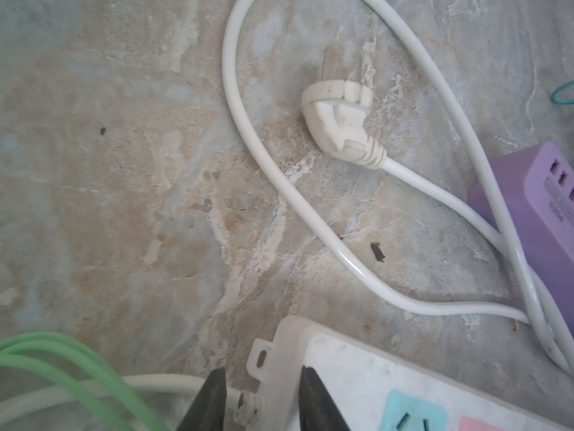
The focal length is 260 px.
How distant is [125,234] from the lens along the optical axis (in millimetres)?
106

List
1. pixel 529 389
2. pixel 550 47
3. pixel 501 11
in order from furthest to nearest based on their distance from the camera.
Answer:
pixel 550 47, pixel 501 11, pixel 529 389

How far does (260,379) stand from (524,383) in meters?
0.192

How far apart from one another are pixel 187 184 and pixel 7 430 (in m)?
0.111

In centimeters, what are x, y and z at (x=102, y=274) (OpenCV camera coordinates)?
(-7.8, 2.3, 10.0)

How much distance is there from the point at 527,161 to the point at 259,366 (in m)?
0.197

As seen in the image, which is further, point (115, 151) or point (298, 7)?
point (298, 7)

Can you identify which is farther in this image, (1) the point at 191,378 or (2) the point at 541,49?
(2) the point at 541,49

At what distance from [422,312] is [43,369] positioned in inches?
7.06

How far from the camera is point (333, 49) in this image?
0.137m

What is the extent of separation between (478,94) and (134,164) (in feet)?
0.809

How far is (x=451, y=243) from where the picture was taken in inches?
7.16

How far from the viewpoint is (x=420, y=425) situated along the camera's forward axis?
11.1cm

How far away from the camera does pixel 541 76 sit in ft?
0.842

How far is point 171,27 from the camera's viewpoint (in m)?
0.131

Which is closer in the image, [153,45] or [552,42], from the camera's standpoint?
[153,45]

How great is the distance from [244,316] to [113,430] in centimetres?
6.7

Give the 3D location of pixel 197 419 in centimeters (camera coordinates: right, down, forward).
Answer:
(-2.3, 5.0, 6.2)

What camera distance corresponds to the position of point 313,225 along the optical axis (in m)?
0.133

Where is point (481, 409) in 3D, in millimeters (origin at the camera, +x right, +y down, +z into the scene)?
(90, 85, 125)

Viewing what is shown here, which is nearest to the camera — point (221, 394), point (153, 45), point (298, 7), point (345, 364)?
point (221, 394)

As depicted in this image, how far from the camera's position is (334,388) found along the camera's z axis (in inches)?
3.86

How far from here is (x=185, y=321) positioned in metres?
0.110
